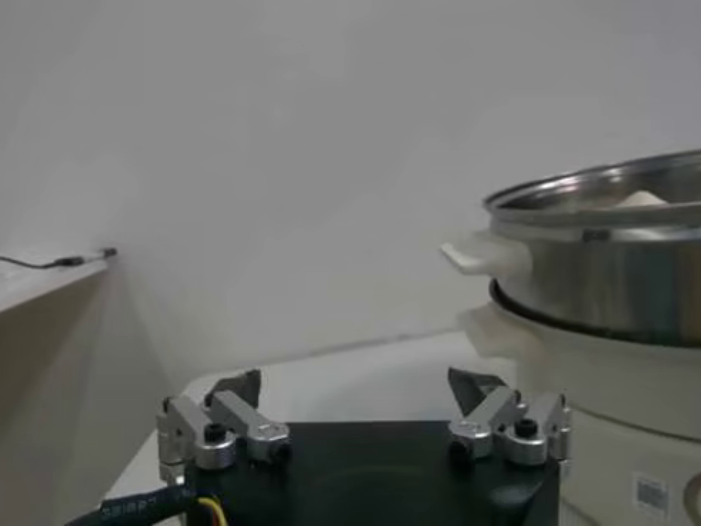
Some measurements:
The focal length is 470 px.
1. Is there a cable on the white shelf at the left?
Yes, a thin black cable lies on the white shelf at the left.
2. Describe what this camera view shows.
A robot gripper with two silver and black fingers is at the bottom, facing a white surface near a plain pale wall. On the right is a white appliance with a shiny metal pot section on top. A white shelf juts in from the left.
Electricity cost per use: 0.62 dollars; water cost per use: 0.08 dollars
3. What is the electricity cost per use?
The electricity cost per use is 0.62 dollars.
4. i need the depth for the steamer located at <648, 273>
In metres, please. Just the number.
0.244
5. Would you say the spot at pixel <40, 460> lies more than 0.4 m from where the camera is?
Yes
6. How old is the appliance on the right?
I can't tell how old the appliance is from this photo.
